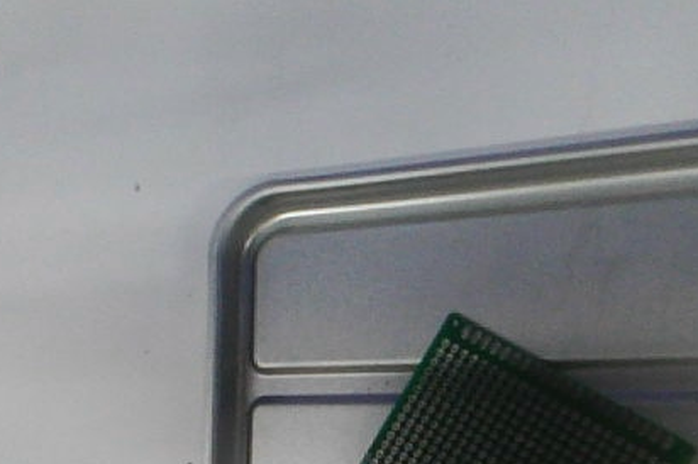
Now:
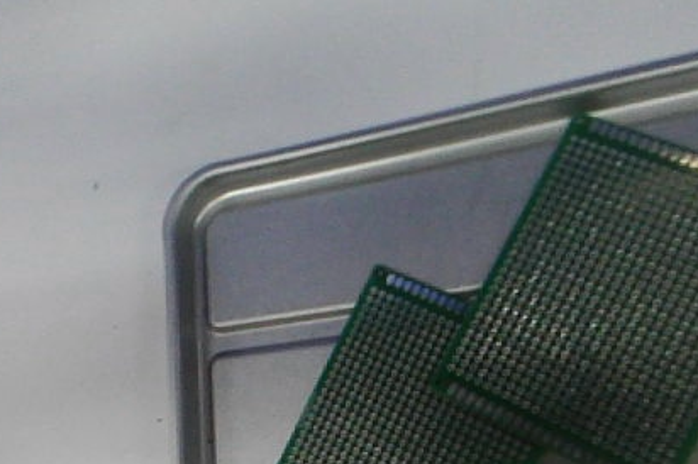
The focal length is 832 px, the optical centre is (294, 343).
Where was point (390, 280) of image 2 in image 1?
[466, 333]
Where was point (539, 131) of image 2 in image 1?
[654, 180]
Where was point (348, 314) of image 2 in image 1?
[412, 369]
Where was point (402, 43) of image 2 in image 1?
[501, 56]
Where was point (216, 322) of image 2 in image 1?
[260, 362]
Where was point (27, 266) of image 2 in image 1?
[57, 271]
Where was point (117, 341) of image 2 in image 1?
[150, 367]
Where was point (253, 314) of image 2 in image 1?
[304, 355]
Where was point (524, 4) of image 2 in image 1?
[652, 23]
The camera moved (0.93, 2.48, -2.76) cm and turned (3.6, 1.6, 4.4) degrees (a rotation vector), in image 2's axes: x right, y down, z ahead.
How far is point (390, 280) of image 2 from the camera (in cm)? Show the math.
Same point in image 1: (466, 333)
Lens distortion: small
Corrected for the turn = (466, 333) rotated by (-3.6, -1.6, -4.4) degrees = (443, 373)
Parallax in y = 373 - 280 = 93 px
Pixels from centre = 373 - 343 = 30 px
Depth = (focal length * move down - pixels from centre * move ahead) / parallax = (832 * 2.48 - 30 * (-2.76)) / 93 = (2063.36 - (-82.8)) / 93 = 2146.16 / 93 = 23.1 cm
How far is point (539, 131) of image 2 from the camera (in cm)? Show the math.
Same point in image 1: (654, 180)
Lens distortion: small
Corrected for the turn = (654, 180) rotated by (-3.6, -1.6, -4.4) degrees = (612, 210)
Parallax in y = 210 - 131 = 79 px
Pixels from centre = 210 - 343 = -133 px
Depth = (focal length * move down - pixels from centre * move ahead) / parallax = (832 * 2.48 - (-133) * (-2.76)) / 79 = (2063.36 - 367.08) / 79 = 1696.28 / 79 = 21.5 cm
